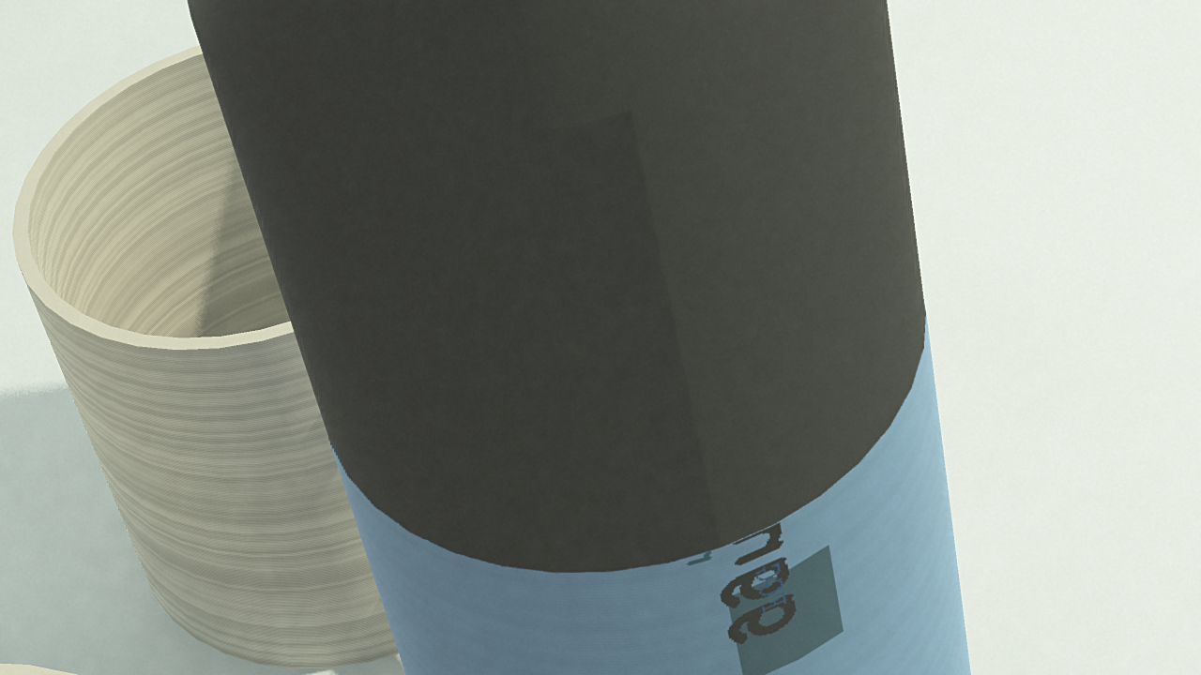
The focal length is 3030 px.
Between the spot at pixel column 862, row 577 and the spot at pixel column 109, row 452, the one that comes first in depth is the spot at pixel column 862, row 577.
Seen from the camera, the spot at pixel column 1099, row 72 lies at a depth of 70 cm.
The depth of the spot at pixel column 118, row 289 is 62 cm.
Seen from the camera, the spot at pixel column 114, row 87 lies at a depth of 60 cm.
The 3D distance between the spot at pixel column 118, row 289 and the spot at pixel column 206, row 80 comes to 5 cm.
Seen from the camera, the spot at pixel column 62, row 296 lies at a depth of 59 cm.
The Euclidean distance from the spot at pixel column 1099, row 72 to the spot at pixel column 109, row 452 measures 25 cm.
